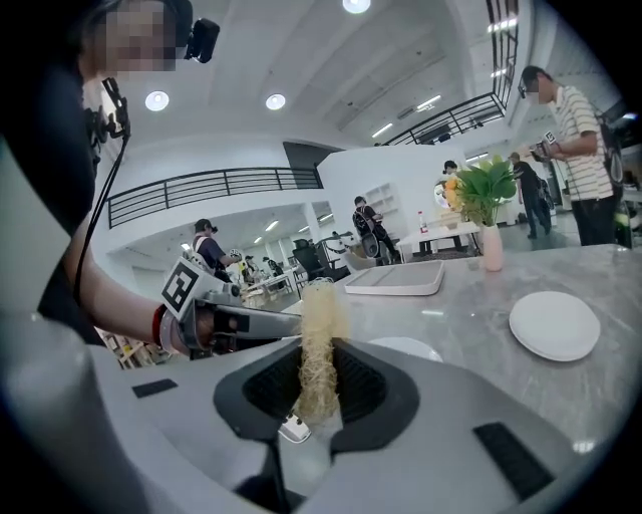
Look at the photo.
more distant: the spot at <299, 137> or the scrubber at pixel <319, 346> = spot at <299, 137>
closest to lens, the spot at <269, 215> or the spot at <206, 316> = spot at <206, 316>
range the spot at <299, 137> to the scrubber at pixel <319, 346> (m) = 6.24
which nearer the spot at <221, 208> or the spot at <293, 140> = spot at <221, 208>
